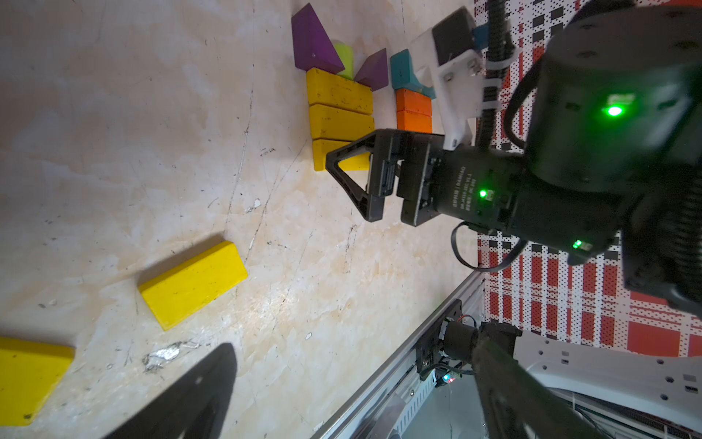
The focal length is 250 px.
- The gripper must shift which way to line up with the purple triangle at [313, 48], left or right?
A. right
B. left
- B
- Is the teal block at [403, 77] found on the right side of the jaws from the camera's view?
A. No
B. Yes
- B
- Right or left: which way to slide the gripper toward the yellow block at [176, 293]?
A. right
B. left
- B
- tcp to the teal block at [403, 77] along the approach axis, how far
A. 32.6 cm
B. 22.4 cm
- A
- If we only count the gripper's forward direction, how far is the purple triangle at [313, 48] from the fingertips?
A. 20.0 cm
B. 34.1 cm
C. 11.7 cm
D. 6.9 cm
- A
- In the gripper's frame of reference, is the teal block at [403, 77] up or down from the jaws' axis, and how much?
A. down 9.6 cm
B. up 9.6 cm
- B
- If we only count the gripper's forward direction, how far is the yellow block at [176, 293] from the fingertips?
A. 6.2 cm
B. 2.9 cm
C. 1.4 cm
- A
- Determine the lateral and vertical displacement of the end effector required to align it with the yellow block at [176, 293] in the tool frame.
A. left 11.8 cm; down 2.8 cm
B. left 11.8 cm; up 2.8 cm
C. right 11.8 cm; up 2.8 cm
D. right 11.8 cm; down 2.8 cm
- A
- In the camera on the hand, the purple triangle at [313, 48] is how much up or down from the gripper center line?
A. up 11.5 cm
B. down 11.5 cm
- A
